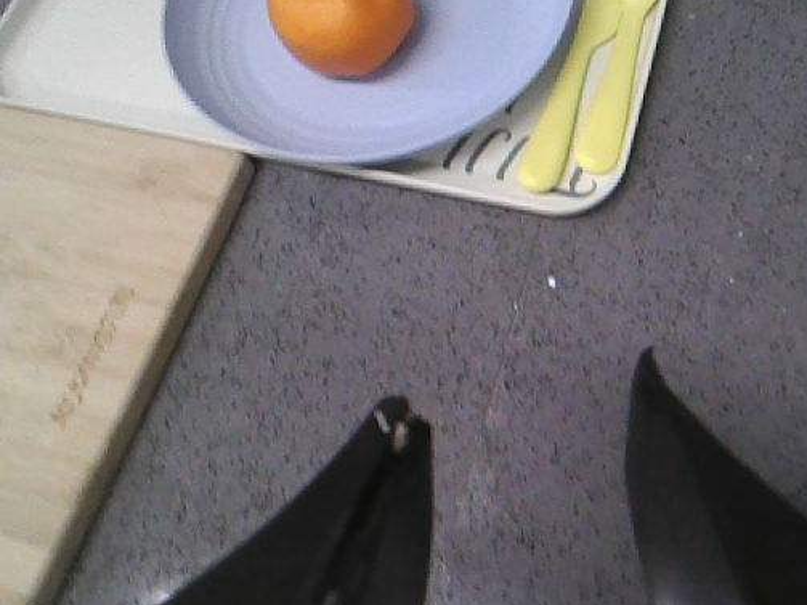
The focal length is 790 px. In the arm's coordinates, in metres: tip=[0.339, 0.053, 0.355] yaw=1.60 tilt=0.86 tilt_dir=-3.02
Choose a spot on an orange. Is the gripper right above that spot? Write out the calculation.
Orange: at (340, 2)
Spot straight below the gripper: (591, 583)
Error right in the image ≈ -0.102 m
Error up in the image ≈ 0.253 m
Image right, in the arm's axes = (cos(yaw), sin(yaw)) = (cos(1.60), sin(1.60)) = (-0.029, 1.000)
Image up, in the arm's axes = (-sin(yaw), cos(yaw)) = (-1.000, -0.029)
Move = error right × image right + error up × image up = -0.102 × (-0.029, 1.000) + 0.253 × (-1.000, -0.029) = (-0.250, -0.109) m
Goal = tip + move = (0.339, 0.053) + (-0.250, -0.109) = (0.089, -0.056) m
Length of the move = √((-0.250)² + (-0.109)²) = 0.273 m
Lined up (within 0.02 m)? 0.273 ≥ 0.02, so no
